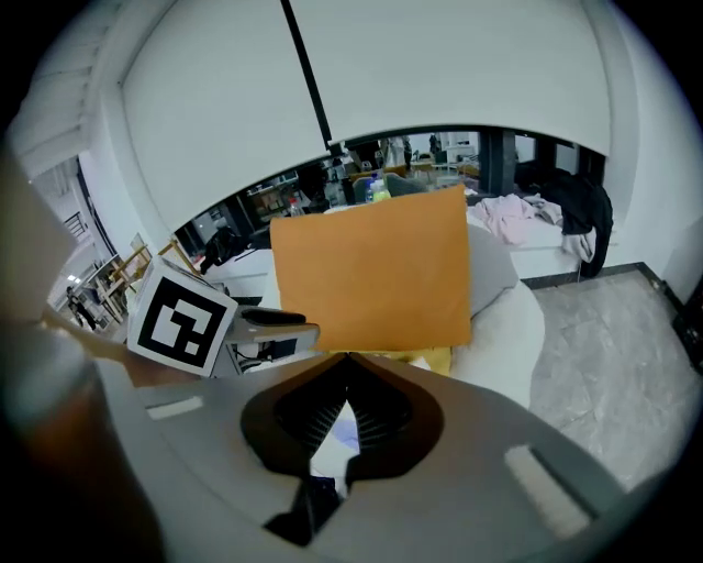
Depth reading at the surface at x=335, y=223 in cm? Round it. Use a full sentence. The depth of the surface at x=335, y=223 is 36 cm.
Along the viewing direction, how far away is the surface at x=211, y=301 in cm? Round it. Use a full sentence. In camera coordinates, the surface at x=211, y=301 has a depth of 10 cm.
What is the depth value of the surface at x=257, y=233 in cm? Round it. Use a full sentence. Relative to the camera, the surface at x=257, y=233 sits at a depth of 108 cm.
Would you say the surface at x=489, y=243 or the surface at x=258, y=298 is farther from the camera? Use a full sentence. Comparing the surface at x=489, y=243 with the surface at x=258, y=298, the object at greater depth is the surface at x=258, y=298.
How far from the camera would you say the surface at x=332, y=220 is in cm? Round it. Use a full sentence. The distance from the camera to the surface at x=332, y=220 is 36 cm.
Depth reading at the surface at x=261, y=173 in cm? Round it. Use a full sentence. In camera coordinates, the surface at x=261, y=173 has a depth of 70 cm.
